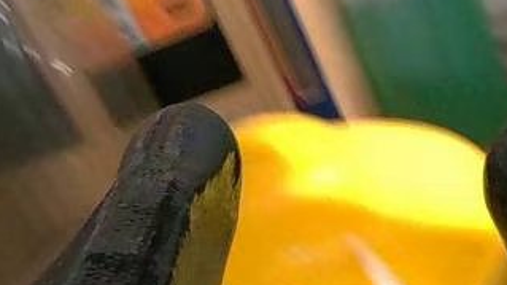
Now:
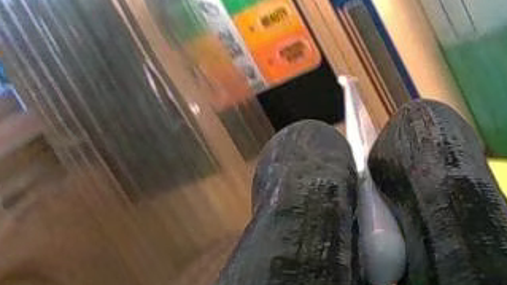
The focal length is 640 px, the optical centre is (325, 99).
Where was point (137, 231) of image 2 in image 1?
out of view
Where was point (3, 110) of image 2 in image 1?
out of view
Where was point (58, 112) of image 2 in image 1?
out of view
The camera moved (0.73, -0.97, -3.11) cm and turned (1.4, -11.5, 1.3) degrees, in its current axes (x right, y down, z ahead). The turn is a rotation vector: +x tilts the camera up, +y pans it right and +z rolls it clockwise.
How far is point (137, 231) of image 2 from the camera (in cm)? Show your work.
Same point in image 1: out of view, so can't triangulate
Estimated depth: about 30.5 cm
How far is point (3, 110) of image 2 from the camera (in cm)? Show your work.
Same point in image 1: out of view, so can't triangulate
Estimated depth: about 30.4 cm
